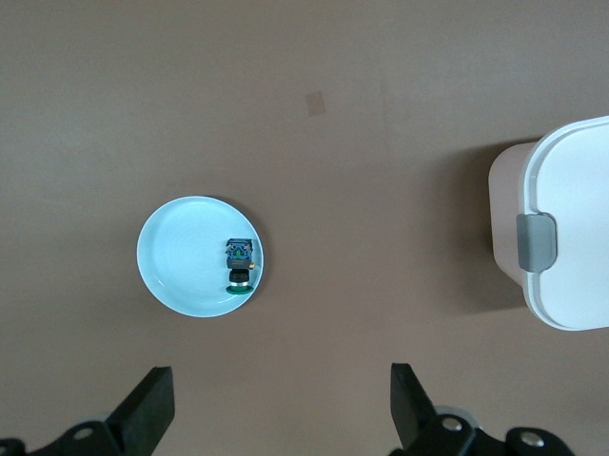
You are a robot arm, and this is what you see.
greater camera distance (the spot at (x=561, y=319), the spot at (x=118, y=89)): The spot at (x=118, y=89).
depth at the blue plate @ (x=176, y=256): 55 cm.
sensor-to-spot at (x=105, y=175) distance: 53 cm.
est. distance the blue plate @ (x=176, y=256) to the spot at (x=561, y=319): 51 cm.
